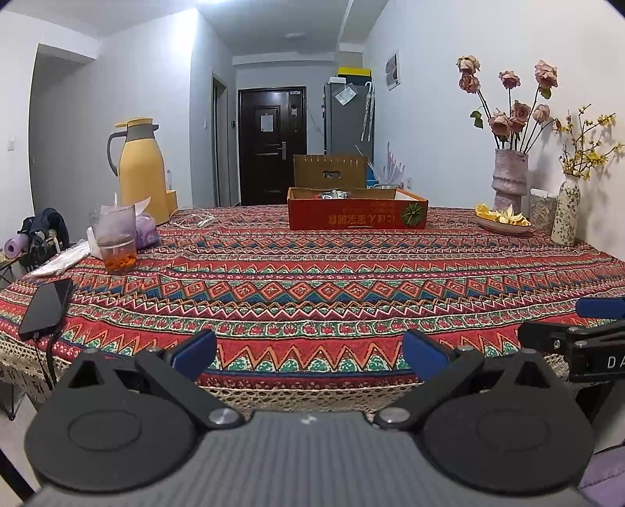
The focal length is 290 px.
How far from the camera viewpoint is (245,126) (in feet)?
15.136

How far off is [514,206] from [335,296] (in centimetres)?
82.5

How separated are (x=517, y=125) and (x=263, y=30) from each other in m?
3.848

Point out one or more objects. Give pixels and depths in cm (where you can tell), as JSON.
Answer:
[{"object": "red box", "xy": [358, 213], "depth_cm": 64.5}, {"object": "dark phone", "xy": [46, 308]}, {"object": "yellow jug", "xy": [141, 172], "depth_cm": 66.3}, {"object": "glass", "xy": [116, 242]}]

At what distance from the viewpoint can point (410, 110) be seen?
195.5 centimetres

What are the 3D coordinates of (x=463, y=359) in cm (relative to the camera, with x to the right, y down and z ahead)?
(5.1, 3.4, 8.4)

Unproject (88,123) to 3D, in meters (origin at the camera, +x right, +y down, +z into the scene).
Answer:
(-2.644, -1.626, 2.435)

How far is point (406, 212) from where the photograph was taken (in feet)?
2.130

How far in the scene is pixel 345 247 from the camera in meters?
0.532

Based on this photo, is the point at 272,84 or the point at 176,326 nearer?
the point at 176,326

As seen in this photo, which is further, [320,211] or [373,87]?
[373,87]

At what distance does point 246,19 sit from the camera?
264.4cm

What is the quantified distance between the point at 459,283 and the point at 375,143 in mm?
3042

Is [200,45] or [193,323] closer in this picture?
[193,323]

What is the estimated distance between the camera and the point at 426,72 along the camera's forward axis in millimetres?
1551

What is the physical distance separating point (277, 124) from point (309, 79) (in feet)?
3.282

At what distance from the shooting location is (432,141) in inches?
65.59

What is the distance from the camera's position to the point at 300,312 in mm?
320
